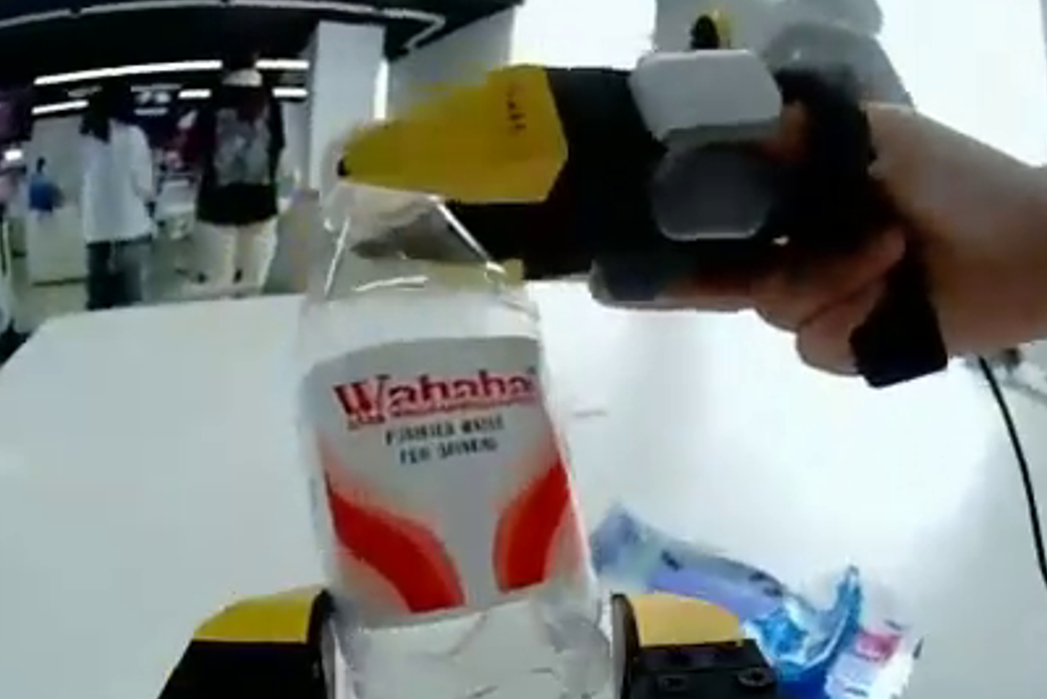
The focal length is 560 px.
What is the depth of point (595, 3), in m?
3.22
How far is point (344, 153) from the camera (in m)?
0.12
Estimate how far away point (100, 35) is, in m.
3.71
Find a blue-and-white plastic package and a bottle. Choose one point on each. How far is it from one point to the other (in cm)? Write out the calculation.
Blue-and-white plastic package: pixel (836, 645), depth ≈ 20.2 cm
Bottle: pixel (475, 650), depth ≈ 9.2 cm
Difference in the image plane ≈ 20.8 cm
Depth difference = 20.2 − 9.2 = 11.0 cm
Total distance = √(difference in the image plane² + depth difference²) = √(20.8² + 11.0²) = 23.5 cm
